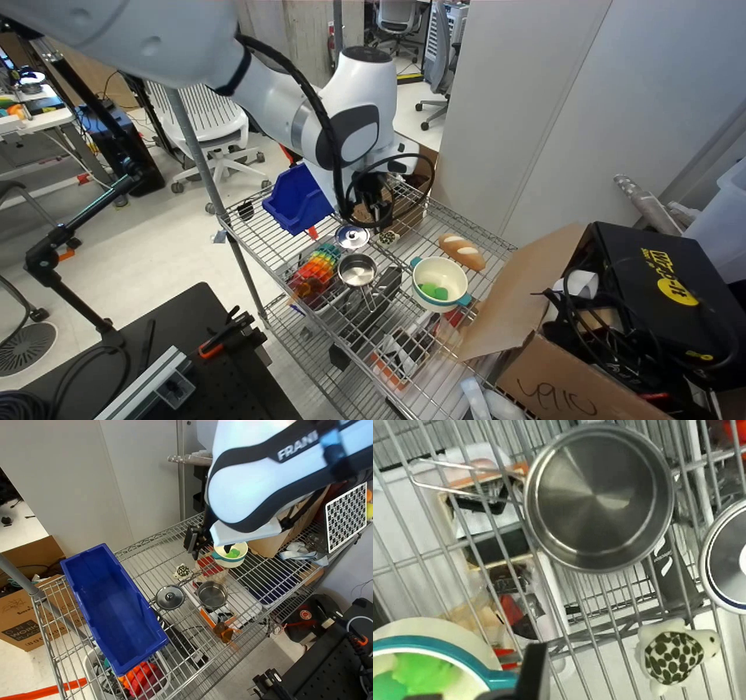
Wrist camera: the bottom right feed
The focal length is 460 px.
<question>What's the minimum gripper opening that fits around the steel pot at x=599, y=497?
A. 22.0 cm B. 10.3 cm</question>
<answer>B</answer>
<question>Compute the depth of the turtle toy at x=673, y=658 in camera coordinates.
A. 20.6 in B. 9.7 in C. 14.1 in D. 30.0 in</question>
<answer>C</answer>
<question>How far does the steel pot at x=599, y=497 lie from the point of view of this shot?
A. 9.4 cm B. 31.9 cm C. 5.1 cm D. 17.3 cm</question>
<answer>B</answer>
